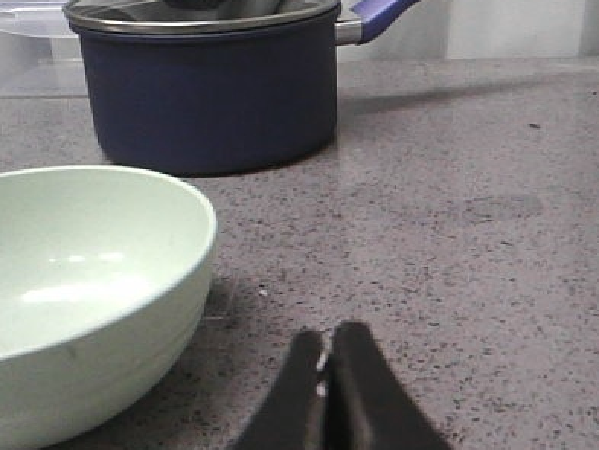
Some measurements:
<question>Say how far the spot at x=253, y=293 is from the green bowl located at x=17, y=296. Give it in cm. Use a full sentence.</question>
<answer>The estimated distance from the green bowl located at x=17, y=296 to the spot at x=253, y=293 is 9.4 centimeters.</answer>
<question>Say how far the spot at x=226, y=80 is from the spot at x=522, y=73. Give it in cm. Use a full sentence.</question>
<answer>The estimated distance from the spot at x=522, y=73 to the spot at x=226, y=80 is 31.5 centimeters.</answer>
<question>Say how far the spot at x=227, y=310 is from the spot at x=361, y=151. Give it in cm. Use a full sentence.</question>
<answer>The estimated distance from the spot at x=361, y=151 to the spot at x=227, y=310 is 18.9 centimeters.</answer>
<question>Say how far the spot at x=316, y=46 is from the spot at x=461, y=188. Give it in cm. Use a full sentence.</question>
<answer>The estimated distance from the spot at x=461, y=188 to the spot at x=316, y=46 is 12.0 centimeters.</answer>
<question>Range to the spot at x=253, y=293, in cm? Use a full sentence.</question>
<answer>From where the picture was taken, the spot at x=253, y=293 is about 32.3 centimeters away.</answer>
